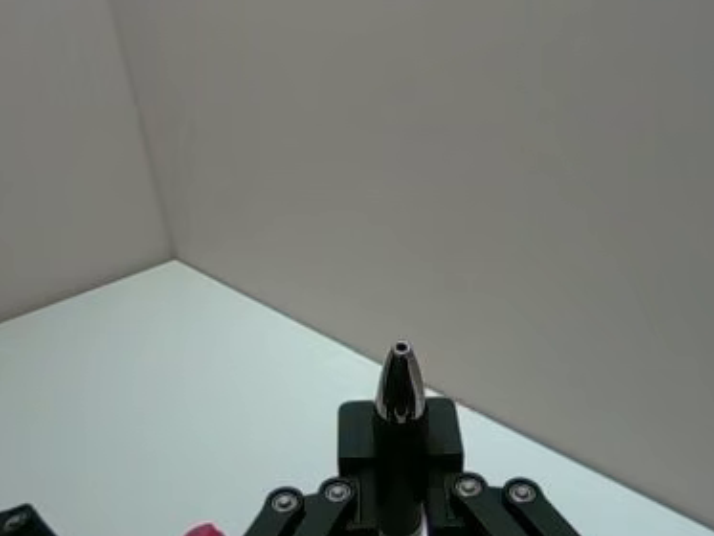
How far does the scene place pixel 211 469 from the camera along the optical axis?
0.534m

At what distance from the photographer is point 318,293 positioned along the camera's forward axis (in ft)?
2.207

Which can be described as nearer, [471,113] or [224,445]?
[471,113]

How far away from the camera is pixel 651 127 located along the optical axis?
0.348 metres

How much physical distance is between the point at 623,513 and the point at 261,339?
0.366 meters

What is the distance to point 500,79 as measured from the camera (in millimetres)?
412

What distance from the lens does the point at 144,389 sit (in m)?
0.651

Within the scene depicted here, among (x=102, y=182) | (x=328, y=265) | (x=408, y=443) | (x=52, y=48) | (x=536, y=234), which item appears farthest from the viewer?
(x=102, y=182)

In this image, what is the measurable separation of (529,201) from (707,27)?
146 mm

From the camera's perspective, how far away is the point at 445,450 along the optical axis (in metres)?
0.149

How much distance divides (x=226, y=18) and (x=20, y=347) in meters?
0.396

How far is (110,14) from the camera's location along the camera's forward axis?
83.1 cm

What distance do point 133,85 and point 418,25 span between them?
1.672ft

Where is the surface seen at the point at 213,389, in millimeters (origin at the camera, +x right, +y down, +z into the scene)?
(-117, 98, 632)

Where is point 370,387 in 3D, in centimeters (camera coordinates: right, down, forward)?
(1.1, 9.2, 59.6)

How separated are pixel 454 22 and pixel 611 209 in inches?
5.51

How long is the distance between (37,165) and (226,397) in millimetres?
388

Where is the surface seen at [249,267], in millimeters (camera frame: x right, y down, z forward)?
(-108, -2, 772)

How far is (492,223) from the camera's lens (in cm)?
46.0

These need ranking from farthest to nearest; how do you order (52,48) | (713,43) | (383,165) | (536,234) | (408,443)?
(52,48)
(383,165)
(536,234)
(713,43)
(408,443)

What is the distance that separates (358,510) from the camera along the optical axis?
0.473 feet

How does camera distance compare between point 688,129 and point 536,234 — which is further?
point 536,234

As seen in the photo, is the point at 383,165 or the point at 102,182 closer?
the point at 383,165
